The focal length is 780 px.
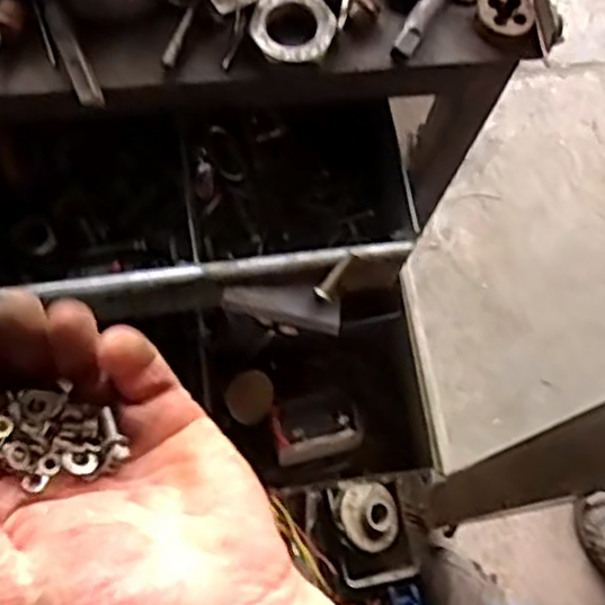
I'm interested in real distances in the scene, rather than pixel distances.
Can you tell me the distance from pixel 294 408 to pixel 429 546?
2.421 feet

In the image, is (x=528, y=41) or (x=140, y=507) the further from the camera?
(x=528, y=41)

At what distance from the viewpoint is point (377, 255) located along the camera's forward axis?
1.260 feet

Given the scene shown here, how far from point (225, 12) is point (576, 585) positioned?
3.652 ft

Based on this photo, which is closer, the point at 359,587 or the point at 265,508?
the point at 265,508

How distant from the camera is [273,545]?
27.0 centimetres

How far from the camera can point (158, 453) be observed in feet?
0.933

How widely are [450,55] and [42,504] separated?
0.891ft

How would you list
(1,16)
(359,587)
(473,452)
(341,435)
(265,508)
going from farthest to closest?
(473,452) → (359,587) → (341,435) → (1,16) → (265,508)

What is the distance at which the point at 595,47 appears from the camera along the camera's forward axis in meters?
1.498

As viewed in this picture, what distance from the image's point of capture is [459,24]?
38.4 cm

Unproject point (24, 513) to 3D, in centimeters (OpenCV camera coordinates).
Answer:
(-9.4, 7.1, 26.9)

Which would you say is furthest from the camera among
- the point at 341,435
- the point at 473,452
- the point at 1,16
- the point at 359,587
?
the point at 473,452

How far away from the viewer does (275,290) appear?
0.379m

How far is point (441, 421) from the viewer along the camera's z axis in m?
1.177

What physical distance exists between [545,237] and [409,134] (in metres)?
0.959

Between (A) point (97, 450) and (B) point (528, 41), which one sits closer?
(A) point (97, 450)

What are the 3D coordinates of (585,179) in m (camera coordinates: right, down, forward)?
(0.513, -0.224, 1.407)

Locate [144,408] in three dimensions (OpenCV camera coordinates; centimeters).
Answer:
(-5.8, 3.8, 28.8)

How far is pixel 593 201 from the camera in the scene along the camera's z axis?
4.582ft

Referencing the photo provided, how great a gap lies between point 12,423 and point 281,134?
25.6 cm

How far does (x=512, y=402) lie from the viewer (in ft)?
4.179

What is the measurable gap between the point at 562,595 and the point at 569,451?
64.2cm
